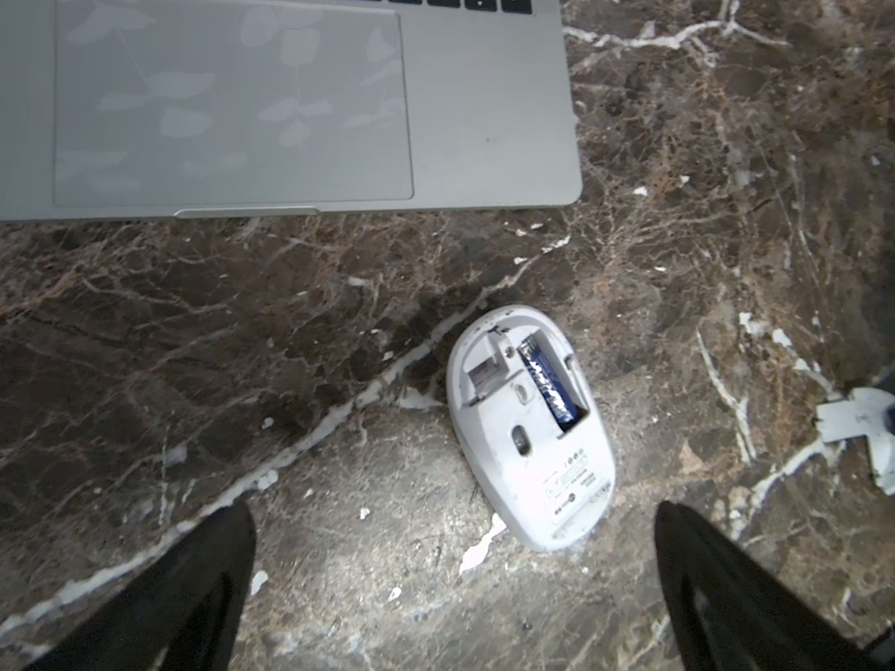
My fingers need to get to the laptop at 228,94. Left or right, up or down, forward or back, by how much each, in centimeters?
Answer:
9.5cm left, 7.6cm up, 13.1cm forward.
